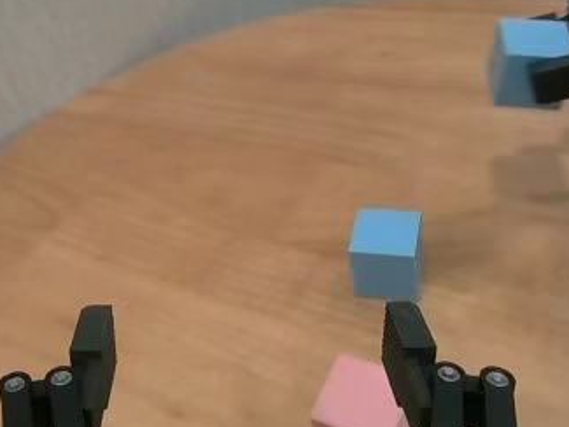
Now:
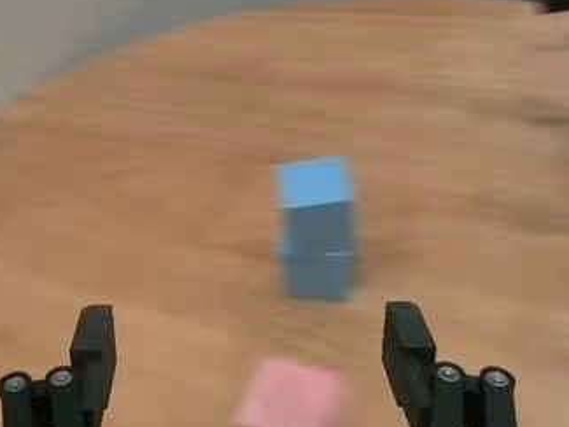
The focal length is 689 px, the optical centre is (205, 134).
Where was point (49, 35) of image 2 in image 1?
[118, 31]
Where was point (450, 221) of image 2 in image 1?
[524, 225]
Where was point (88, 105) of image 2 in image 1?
[155, 100]
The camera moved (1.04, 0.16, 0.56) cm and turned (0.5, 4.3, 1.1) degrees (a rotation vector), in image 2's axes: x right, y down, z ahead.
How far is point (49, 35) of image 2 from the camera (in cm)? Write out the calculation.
Match in image 1: (118, 31)
Lens distortion: small
Corrected for the turn = (118, 31) rotated by (-0.5, -4.3, -1.1) degrees = (63, 38)
Shift in x = 63 − 49 = 14 px
Pixels from centre = 63 − 205 = -142 px
Depth = (focal length × move right − pixels from centre × move ahead) / shift = (689 × 1.04 − (-142) × 0.56) / 14 = (716.56 − (-79.52)) / 14 = 796.08 / 14 = 56.9 cm
